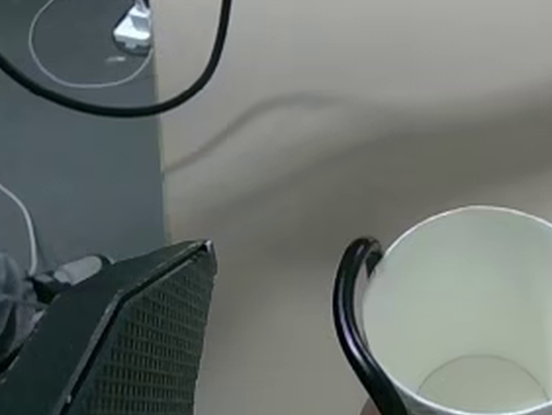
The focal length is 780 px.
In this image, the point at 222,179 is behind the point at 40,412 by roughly 0.352 meters.
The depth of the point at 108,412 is 0.073 meters.
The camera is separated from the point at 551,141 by 0.395 meters.
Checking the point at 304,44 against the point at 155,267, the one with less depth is the point at 155,267.
